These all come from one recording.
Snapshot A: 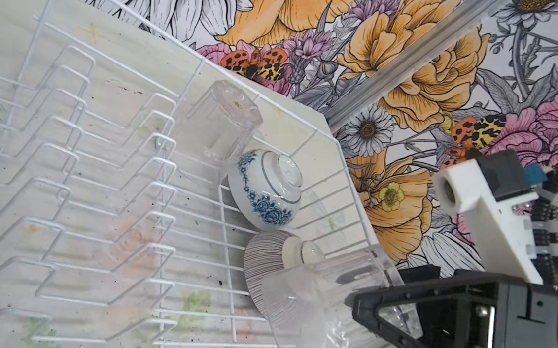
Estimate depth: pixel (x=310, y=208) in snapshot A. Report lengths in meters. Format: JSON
{"value_m": 0.601}
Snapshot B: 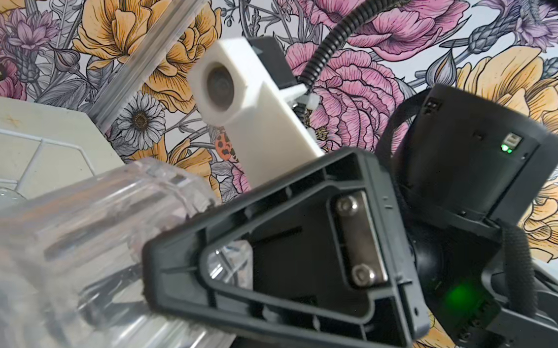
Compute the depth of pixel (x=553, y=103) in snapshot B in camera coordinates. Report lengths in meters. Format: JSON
{"value_m": 0.618}
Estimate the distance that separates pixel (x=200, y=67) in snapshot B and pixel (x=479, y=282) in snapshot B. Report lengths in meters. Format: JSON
{"value_m": 0.188}
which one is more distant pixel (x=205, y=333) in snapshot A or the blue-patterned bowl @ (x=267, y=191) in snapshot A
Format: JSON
{"value": "blue-patterned bowl @ (x=267, y=191) in snapshot A"}
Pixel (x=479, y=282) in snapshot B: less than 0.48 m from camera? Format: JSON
{"value": true}
